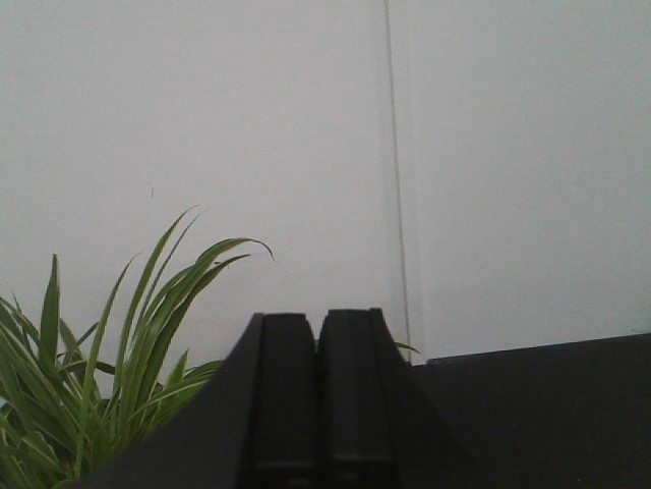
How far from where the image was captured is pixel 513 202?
772 mm

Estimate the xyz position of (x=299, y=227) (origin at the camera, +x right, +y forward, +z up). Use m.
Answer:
(-0.023, 0.759, -0.005)

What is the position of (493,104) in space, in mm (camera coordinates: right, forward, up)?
(261, 733, 175)

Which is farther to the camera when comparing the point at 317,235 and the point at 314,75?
the point at 317,235

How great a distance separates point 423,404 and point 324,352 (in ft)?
0.074

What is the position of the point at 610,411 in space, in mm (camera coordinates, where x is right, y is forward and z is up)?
(393, 671, -248)

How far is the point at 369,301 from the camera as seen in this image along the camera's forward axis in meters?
0.803

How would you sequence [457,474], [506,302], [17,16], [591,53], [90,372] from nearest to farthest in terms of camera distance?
[457,474] → [90,372] → [17,16] → [591,53] → [506,302]

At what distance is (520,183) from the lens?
76.6cm

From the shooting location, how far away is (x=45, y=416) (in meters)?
0.400

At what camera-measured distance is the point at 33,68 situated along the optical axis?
678 millimetres

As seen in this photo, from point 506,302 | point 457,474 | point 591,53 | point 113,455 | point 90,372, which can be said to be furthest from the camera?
point 506,302

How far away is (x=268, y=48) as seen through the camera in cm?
69.6

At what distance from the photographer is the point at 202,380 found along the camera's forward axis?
0.455m

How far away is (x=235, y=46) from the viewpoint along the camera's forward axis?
693mm

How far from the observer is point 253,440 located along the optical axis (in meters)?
0.078

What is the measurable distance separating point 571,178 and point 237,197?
0.507m

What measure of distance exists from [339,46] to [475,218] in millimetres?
330

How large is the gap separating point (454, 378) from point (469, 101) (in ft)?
1.371

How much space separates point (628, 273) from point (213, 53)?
73.1 cm

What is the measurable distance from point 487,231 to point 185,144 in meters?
0.476

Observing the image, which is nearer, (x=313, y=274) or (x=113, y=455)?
(x=113, y=455)

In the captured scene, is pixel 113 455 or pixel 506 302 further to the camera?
pixel 506 302
